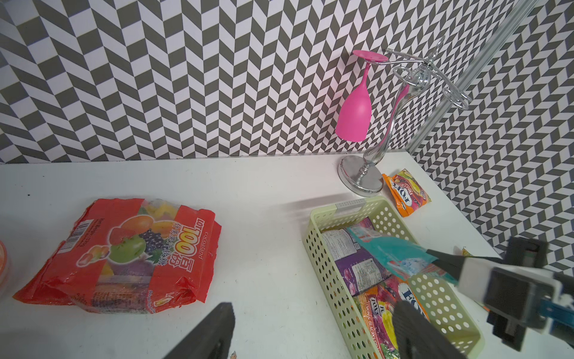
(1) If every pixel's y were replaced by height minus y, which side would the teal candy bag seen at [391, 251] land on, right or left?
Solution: right
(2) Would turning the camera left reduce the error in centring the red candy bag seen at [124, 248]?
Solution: yes
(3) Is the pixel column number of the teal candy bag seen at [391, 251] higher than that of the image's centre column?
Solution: yes
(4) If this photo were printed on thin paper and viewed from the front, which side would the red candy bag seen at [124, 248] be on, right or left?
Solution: left
